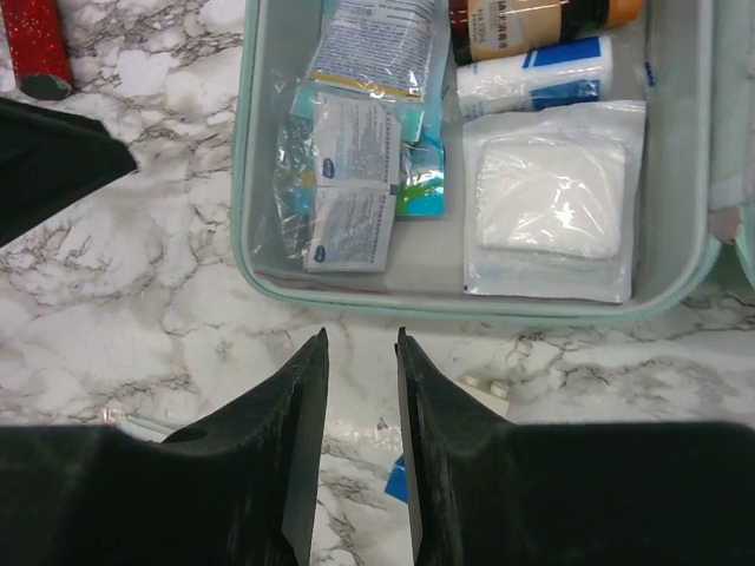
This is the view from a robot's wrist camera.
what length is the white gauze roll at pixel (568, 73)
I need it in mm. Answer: Estimated 81 millimeters.
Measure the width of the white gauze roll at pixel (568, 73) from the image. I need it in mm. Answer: The white gauze roll at pixel (568, 73): about 30 millimeters.
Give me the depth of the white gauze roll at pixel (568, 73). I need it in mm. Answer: It's roughly 249 millimeters from the lens.
